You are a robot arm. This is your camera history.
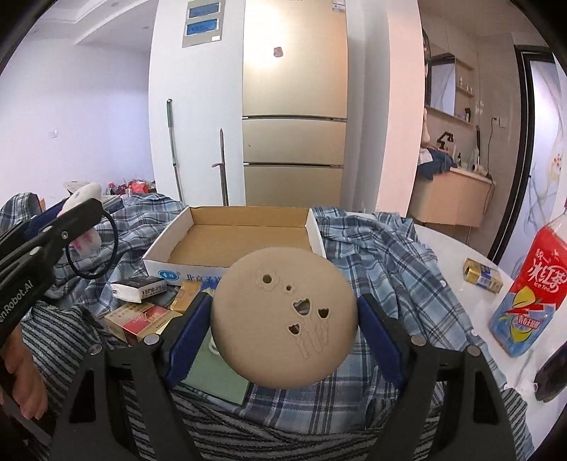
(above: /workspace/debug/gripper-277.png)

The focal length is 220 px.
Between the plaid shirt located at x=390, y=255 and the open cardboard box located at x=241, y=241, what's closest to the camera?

the plaid shirt

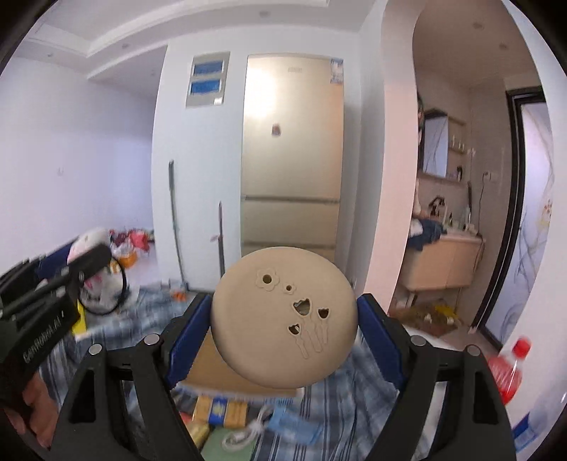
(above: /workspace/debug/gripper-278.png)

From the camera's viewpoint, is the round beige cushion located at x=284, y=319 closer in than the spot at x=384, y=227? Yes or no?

yes

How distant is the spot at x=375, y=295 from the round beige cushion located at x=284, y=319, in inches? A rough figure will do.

57in

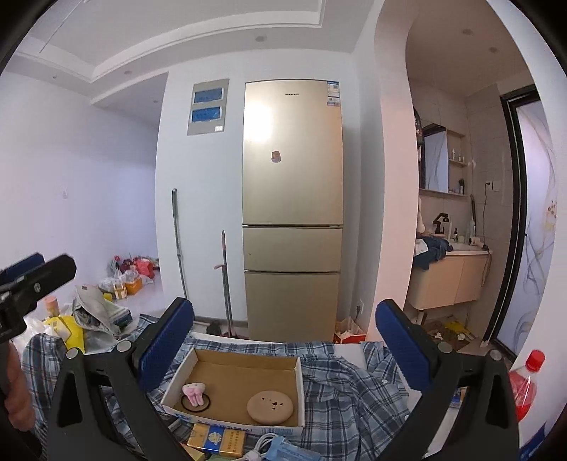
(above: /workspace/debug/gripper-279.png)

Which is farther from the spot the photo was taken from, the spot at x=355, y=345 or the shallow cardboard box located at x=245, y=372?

the spot at x=355, y=345

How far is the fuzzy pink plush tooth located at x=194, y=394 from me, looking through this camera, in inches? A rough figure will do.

12in

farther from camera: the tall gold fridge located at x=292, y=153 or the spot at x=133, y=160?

the spot at x=133, y=160

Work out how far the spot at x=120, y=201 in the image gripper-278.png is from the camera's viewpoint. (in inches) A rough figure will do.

101in

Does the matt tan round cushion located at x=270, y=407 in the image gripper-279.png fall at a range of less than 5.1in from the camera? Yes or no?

no

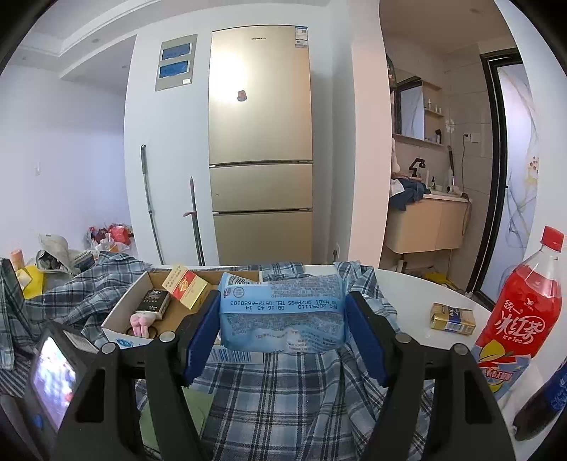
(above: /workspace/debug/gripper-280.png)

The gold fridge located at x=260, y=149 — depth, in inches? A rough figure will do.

40in

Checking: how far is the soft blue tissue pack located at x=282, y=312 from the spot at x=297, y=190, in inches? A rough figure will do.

41in

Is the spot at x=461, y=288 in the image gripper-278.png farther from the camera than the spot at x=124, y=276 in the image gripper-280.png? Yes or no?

yes

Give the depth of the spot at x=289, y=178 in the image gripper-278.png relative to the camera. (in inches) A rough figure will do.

43in

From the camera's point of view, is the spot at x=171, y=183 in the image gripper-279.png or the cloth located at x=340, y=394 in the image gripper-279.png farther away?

the spot at x=171, y=183 in the image gripper-279.png

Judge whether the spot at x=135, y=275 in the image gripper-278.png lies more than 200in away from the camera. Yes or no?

no

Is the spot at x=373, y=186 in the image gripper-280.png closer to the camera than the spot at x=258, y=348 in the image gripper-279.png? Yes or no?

no

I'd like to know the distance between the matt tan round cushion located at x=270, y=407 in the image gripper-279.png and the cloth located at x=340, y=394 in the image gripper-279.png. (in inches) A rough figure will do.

6in

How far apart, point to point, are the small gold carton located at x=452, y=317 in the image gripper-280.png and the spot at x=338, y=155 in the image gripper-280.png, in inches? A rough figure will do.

52in

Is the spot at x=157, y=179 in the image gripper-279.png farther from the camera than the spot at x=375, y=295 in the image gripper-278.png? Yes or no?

yes

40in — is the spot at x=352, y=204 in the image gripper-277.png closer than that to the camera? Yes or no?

no

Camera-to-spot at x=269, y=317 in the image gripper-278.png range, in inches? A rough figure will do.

4in

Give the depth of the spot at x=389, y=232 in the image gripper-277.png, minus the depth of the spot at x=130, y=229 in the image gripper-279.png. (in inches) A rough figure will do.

-96in

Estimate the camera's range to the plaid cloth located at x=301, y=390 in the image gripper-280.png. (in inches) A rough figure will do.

8in

